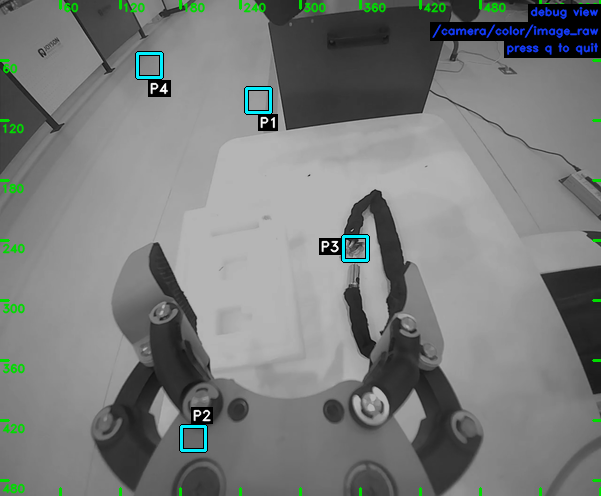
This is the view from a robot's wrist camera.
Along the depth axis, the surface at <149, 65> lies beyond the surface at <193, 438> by 275.7 centimetres.
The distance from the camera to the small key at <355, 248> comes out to 39.5 centimetres.
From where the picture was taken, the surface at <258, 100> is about 191.1 centimetres away.
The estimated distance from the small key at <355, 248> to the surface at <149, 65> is 398.9 centimetres.
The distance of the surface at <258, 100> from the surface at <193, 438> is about 231.7 centimetres.
